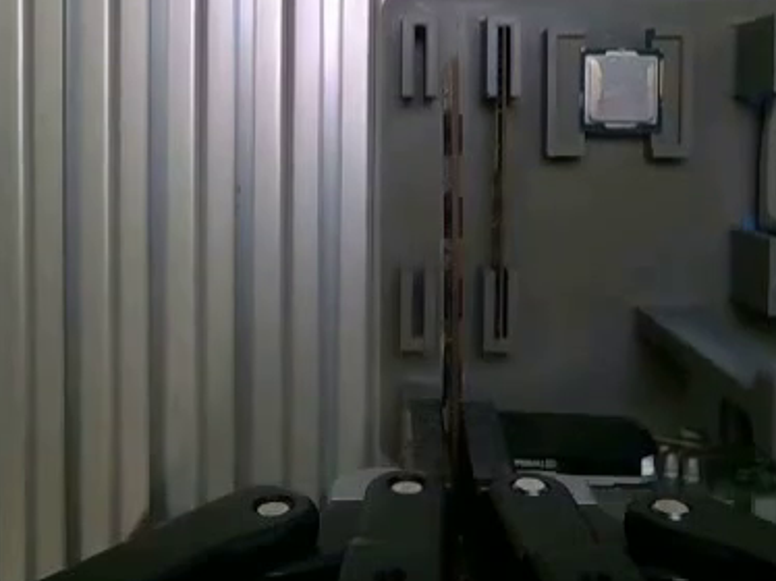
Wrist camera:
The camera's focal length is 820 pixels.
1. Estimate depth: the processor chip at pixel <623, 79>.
Roughly 357 mm
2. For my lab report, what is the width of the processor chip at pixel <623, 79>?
Roughly 34 mm
